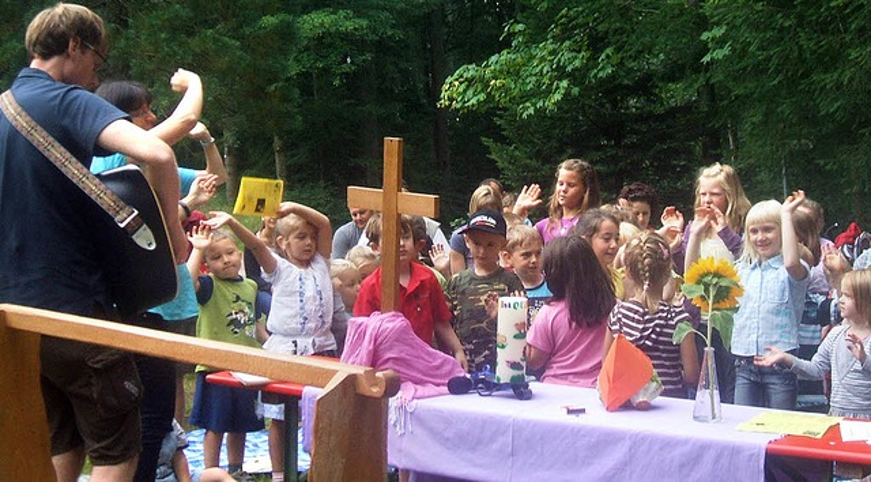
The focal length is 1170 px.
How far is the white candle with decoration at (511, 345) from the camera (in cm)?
455.5
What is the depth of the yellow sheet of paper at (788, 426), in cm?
408.6
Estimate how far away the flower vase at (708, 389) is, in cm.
413.7
